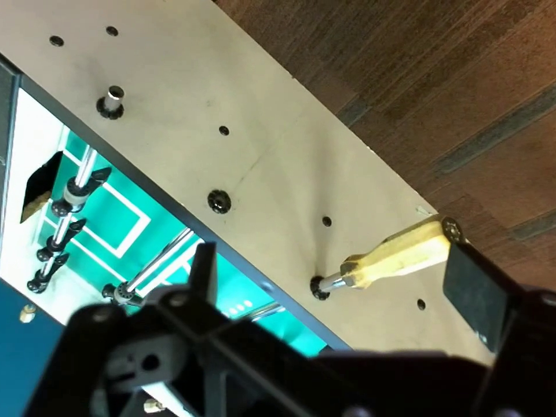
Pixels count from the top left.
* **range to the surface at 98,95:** 431 millimeters.
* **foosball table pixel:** 281,191
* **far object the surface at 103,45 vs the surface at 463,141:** The surface at 463,141.
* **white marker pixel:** No white marker visible.
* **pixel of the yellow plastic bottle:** Not in this picture.
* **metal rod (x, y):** 333,282
